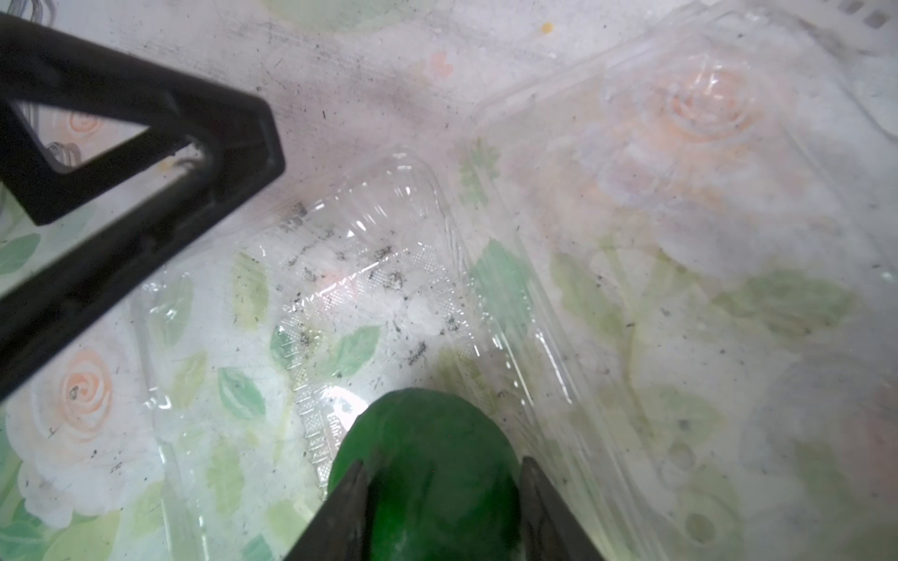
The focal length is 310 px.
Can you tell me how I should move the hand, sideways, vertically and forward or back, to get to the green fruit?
Looks like 0.1 centimeters left, 0.8 centimeters up and 0.2 centimeters back.
